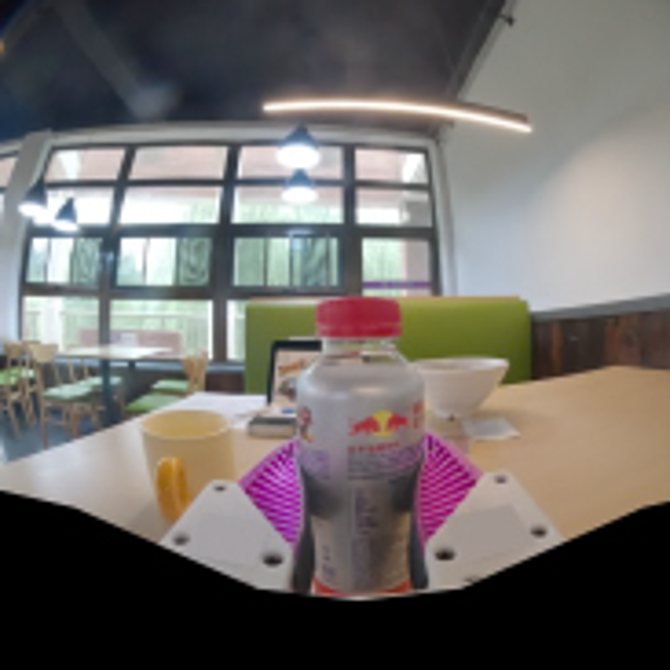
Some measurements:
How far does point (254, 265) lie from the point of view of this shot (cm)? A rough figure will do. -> Point (254, 265) sits about 318 cm away.
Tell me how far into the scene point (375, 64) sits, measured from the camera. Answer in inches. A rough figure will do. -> I'd estimate 80 in.
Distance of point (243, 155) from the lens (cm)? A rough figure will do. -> Around 308 cm.
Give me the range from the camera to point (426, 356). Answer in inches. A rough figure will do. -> Approximately 51 in.
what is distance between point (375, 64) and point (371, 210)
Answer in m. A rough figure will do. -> Roughly 1.60 m.
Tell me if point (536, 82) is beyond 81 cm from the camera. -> yes
